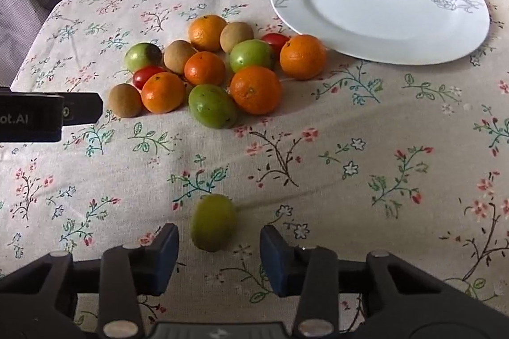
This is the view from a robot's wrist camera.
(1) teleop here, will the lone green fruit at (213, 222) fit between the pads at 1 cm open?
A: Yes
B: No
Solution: B
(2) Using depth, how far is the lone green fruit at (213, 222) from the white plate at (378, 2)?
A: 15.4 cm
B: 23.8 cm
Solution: B
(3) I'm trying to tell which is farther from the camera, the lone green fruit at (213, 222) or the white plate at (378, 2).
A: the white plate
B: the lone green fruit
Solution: A
